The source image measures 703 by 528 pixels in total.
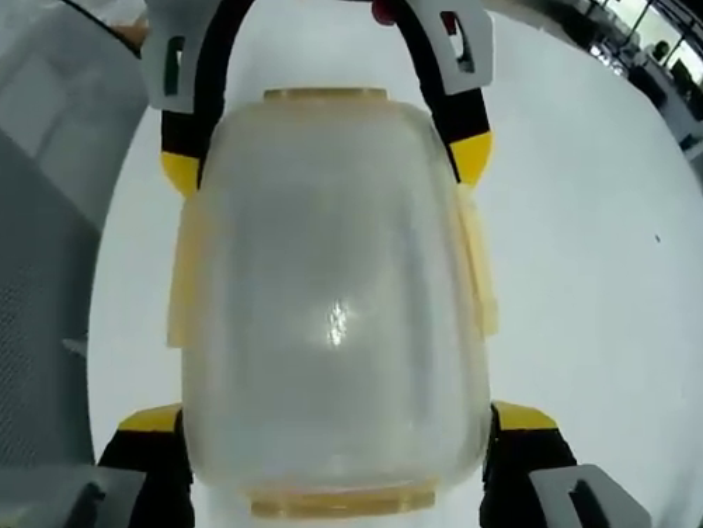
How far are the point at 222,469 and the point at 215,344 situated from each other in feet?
0.148

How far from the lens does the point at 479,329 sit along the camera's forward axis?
108mm

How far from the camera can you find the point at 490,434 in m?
0.087

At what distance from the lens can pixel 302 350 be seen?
0.096 metres

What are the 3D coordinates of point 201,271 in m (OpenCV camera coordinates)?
(-0.056, 0.003, 0.102)

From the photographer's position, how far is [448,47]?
3.08 inches

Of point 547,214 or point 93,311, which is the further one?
point 547,214

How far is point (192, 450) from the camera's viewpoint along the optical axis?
7.5 cm

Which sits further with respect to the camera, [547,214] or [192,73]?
[547,214]

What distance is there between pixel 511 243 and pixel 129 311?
27.0cm

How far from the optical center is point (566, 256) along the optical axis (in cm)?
19.6

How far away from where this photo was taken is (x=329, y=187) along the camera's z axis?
117 mm

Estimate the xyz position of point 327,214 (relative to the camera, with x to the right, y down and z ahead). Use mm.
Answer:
(-9, -19, 113)

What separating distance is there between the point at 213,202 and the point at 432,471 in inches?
5.34

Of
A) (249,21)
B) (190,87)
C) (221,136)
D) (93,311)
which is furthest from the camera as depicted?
(249,21)

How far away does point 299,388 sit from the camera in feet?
0.301

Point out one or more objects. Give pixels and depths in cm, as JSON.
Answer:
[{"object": "container", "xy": [333, 315], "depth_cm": 10.1}]

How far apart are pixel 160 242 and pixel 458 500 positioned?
0.260m
